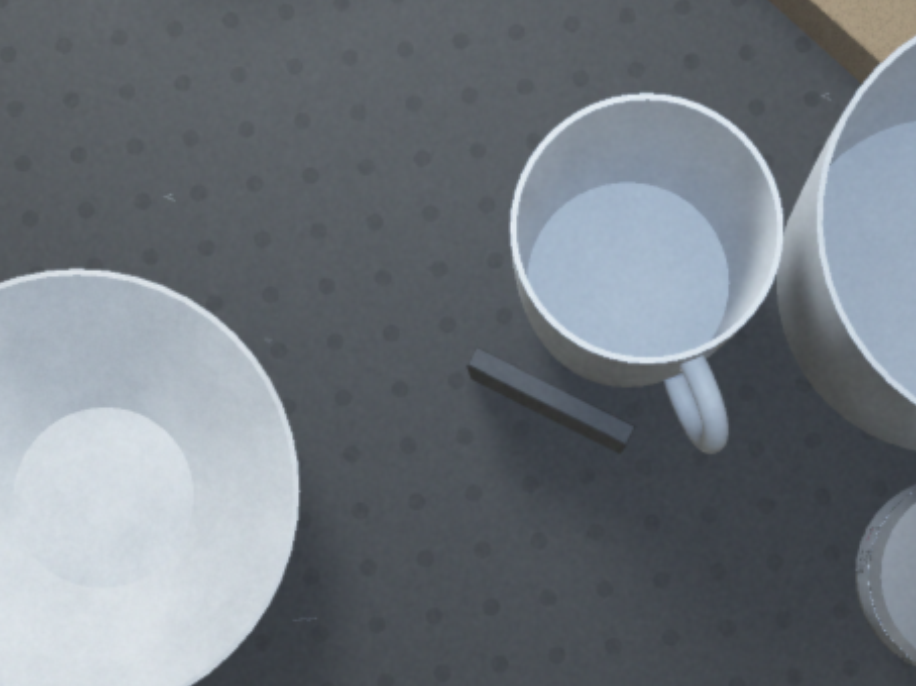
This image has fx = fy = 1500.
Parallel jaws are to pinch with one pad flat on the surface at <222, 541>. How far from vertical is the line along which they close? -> 40°
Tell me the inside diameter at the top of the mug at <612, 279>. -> 0.10 m
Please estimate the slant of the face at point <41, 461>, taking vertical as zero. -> 90°
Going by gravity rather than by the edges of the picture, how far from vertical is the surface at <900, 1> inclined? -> 90°
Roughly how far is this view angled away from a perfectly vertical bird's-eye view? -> 9°
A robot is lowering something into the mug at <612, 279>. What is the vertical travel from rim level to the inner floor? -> 0.11 m
